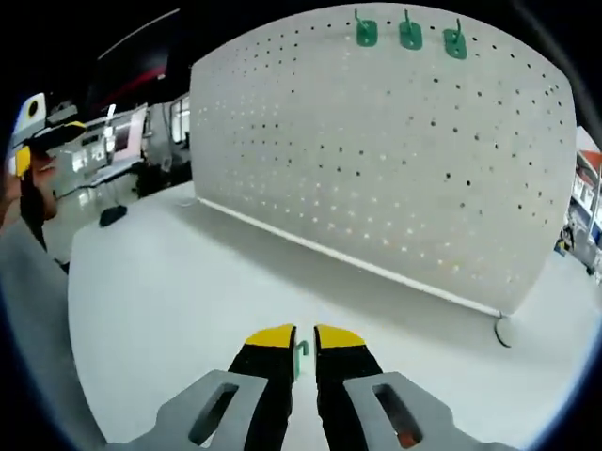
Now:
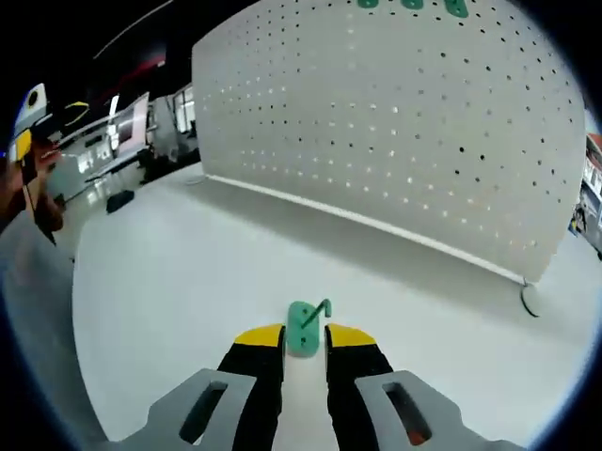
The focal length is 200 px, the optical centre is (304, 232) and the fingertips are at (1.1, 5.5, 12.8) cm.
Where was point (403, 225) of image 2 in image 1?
[384, 264]
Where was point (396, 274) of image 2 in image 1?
[373, 313]
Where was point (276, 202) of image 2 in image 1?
[263, 235]
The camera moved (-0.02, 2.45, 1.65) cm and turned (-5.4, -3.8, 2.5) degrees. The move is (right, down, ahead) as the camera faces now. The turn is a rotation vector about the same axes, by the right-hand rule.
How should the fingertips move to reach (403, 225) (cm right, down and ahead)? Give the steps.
Match in image 1: (384, 264)
Lens distortion: too large to triangulate
Depth by eye ≈ 23.0 cm
Right of the camera ≈ 12.4 cm
Down from the camera ≈ -0.9 cm
From the fingertips = (right, down, depth) − fingertips = (12.4, -0.9, 23.0) − (1.1, 5.5, 12.8) = (11.3, -6.4, 10.2) cm
If I closed now, would that point be between the fingertips? no
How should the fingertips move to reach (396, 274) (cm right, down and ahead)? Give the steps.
Match in image 1: (373, 313)
Lens distortion: too large to triangulate
Depth by eye ≈ 18.4 cm
Right of the camera ≈ 9.3 cm
Down from the camera ≈ 4.3 cm
From the fingertips = (right, down, depth) − fingertips = (9.3, 4.3, 18.4) − (1.1, 5.5, 12.8) = (8.2, -1.2, 5.6) cm
If I closed now, would that point be between the fingertips? no
